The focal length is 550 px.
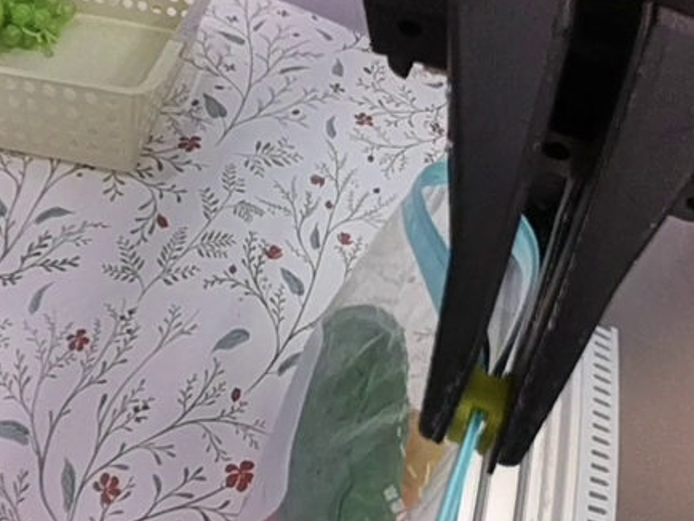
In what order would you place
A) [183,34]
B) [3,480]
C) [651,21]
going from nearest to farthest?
[651,21], [3,480], [183,34]

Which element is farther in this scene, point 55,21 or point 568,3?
point 55,21

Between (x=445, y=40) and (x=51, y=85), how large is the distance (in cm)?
28.2

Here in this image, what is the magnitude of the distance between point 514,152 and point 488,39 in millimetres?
18

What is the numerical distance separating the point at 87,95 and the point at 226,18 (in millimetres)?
260

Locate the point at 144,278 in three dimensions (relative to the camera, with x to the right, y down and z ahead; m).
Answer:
(-0.128, 0.011, 0.330)

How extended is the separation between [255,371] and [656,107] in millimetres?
284

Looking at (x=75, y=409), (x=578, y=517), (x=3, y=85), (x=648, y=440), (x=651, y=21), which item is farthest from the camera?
(x=648, y=440)

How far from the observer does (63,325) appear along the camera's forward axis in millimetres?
295

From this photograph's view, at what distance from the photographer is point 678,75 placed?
0.215 feet

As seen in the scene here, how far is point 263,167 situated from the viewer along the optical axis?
0.415 meters

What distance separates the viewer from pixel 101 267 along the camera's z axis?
324 mm

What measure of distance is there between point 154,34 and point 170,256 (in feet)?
0.819

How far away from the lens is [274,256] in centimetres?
37.0

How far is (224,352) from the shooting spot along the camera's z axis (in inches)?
12.60

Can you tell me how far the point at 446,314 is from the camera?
84 mm

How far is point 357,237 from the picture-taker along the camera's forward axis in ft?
1.326

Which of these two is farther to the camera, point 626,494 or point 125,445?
point 626,494

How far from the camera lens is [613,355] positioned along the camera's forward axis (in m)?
0.414

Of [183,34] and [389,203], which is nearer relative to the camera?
[183,34]

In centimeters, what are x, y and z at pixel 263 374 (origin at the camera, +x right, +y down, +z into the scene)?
(-5.1, 6.8, 31.9)

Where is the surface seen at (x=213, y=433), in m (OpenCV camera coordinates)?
(-0.076, 0.096, 0.289)

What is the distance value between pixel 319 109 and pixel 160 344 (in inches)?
10.29
